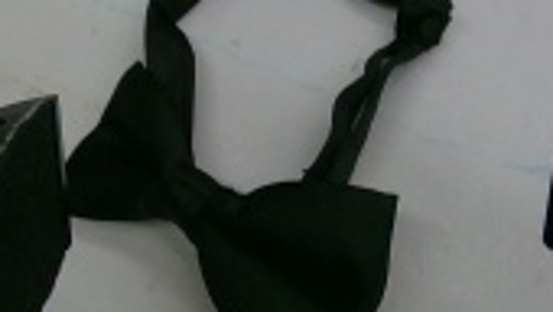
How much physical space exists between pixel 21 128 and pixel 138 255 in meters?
0.105

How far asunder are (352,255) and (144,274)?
0.198 ft

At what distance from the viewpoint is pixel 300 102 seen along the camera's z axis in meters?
0.202

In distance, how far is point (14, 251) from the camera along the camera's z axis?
8.2cm

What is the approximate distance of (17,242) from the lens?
0.270ft

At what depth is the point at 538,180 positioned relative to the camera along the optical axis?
0.180 meters

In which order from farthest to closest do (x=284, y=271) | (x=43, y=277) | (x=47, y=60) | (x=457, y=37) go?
(x=47, y=60)
(x=457, y=37)
(x=284, y=271)
(x=43, y=277)

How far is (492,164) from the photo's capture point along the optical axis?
18.4 centimetres

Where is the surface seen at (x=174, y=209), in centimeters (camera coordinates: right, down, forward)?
(-2.5, 1.3, 17.4)

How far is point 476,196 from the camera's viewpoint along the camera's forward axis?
18.0 cm

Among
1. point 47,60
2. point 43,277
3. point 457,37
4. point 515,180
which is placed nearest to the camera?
point 43,277

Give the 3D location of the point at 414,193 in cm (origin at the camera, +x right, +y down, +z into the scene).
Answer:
(3.5, 0.9, 18.3)

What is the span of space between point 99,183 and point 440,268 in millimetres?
91

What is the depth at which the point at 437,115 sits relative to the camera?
193 mm

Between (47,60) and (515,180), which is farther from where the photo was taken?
(47,60)

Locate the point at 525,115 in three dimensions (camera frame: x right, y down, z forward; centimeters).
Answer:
(6.5, -1.1, 18.8)

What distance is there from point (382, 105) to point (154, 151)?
0.064m

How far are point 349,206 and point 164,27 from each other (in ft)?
0.286

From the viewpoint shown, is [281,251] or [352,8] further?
[352,8]

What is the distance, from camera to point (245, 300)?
15.9 centimetres

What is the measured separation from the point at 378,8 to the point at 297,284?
95mm

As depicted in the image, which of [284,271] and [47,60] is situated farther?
[47,60]

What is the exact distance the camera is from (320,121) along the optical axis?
0.198 metres
